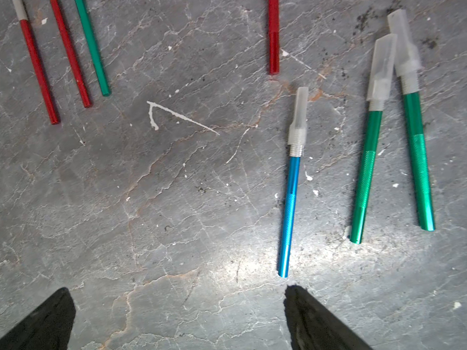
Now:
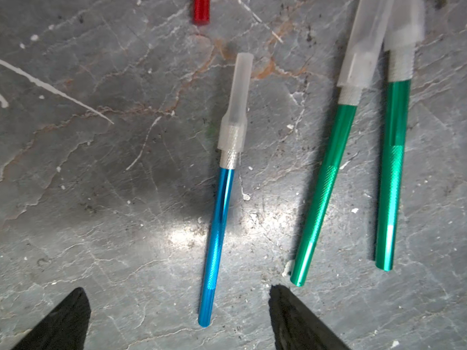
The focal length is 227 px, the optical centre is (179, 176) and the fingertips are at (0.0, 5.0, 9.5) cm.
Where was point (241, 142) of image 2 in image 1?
[304, 139]
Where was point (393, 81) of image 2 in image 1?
[406, 94]
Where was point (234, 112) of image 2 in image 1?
[297, 121]
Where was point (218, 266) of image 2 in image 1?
[292, 229]
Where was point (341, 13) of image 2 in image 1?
[363, 58]
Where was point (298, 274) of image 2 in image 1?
[355, 234]
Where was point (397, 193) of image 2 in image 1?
[426, 168]
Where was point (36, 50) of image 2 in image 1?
[177, 97]
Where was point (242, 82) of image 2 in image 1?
[302, 103]
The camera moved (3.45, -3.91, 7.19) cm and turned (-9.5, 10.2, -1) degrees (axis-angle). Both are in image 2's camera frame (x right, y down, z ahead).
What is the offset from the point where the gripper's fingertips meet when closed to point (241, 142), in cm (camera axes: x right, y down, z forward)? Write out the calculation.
In image 1: (304, 139)
Lens distortion: small
With the camera's turn undone = (304, 139) rotated by (9.5, -10.2, 1) degrees = (260, 105)
Shift in y = 105 − 142 = -37 px
Pixels from centre = 105 − 176 = -71 px
Depth = (focal length × move down − pixels from centre × move ahead) / shift = (227 × (-3.91) − (-71) × 7.19) / (-37) = (-887.57 − (-510.49)) / (-37) = -377.08 / (-37) = 10.2 cm
Right of the camera = (x − centre x) × depth / focal length = (241 − 179) × 10.2 / 227 = 2.8 cm
Down from the camera = (y − centre y) × depth / focal length = (142 − 176) × 10.2 / 227 = -1.5 cm
Offset = (right, down, depth) − fingertips = (2.8, -1.5, 10.2) − (0.0, 5.0, 9.5) = (2.8, -6.5, 0.7) cm
Is that point where the fingertips would close? no
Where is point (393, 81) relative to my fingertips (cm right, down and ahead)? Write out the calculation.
In image 1: (406, 94)
Lens distortion: small
With the camera's turn undone = (406, 94) rotated by (9.5, -10.2, 1) degrees = (350, 68)
Shift in x = 350 − 393 = -43 px
Pixels from centre = 350 − 179 = 171 px
Depth = (focal length × move right − pixels from centre × move ahead) / shift = (227 × 3.45 − 171 × 7.19) / (-43) = (783.15 − 1229.49) / (-43) = -446.34 / (-43) = 10.4 cm
Right of the camera ≈ 9.8 cm
Down from the camera ≈ -4.1 cm
Offset = (right, down, depth) − fingertips = (9.8, -4.1, 10.4) − (0.0, 5.0, 9.5) = (9.8, -9.1, 0.9) cm
Is that point where the fingertips would close? no
